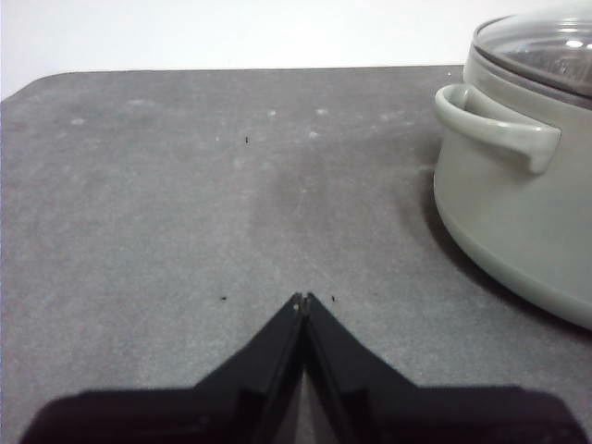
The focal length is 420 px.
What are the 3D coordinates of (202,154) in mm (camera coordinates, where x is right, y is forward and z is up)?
(-107, 444, 72)

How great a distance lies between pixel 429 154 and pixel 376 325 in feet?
0.81

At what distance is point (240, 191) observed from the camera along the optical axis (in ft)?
1.27

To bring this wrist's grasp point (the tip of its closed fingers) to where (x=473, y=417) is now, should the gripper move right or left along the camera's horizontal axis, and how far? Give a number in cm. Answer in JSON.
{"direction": "right", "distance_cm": 2.1}

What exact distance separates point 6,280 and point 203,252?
0.439 ft

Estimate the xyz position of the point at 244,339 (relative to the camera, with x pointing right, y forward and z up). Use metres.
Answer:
(-0.035, 0.250, -0.070)

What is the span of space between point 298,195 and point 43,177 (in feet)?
0.81

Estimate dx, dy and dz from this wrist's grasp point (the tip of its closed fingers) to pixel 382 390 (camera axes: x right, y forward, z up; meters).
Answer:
(0.011, -0.075, 0.004)

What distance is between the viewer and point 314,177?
1.339ft

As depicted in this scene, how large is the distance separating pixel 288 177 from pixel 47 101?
1.288 ft

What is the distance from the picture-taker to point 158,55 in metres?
0.70

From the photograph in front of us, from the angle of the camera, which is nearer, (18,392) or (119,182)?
(18,392)

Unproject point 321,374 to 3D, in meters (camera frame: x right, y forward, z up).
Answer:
(0.004, 0.091, -0.033)

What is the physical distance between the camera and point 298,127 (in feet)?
1.66

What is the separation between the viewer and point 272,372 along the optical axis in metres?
0.08

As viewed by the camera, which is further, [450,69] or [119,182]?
[450,69]

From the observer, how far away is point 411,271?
29.9cm

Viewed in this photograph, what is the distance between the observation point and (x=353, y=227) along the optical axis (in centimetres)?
34.2

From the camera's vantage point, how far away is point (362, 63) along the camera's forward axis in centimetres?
71.8

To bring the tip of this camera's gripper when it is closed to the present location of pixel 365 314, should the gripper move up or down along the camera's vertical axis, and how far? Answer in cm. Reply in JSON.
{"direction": "down", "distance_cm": 3.2}

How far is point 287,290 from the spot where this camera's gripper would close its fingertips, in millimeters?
152

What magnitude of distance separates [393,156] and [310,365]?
1.188 feet

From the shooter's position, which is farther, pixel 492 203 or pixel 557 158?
pixel 492 203

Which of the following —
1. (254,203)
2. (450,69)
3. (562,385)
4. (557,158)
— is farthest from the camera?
(450,69)

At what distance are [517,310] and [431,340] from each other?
6.5 centimetres

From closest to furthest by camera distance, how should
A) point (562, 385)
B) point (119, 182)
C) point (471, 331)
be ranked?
point (562, 385) → point (471, 331) → point (119, 182)

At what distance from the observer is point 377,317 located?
0.868 feet
